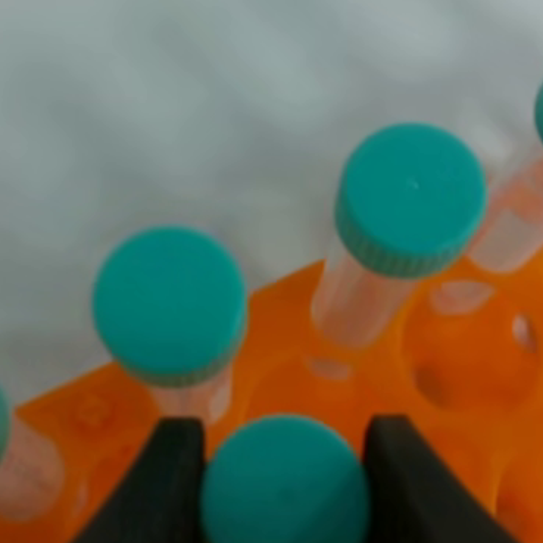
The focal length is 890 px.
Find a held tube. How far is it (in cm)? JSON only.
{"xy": [283, 504], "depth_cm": 10.9}
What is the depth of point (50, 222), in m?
0.225
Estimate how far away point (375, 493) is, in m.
0.108
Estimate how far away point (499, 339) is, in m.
0.183
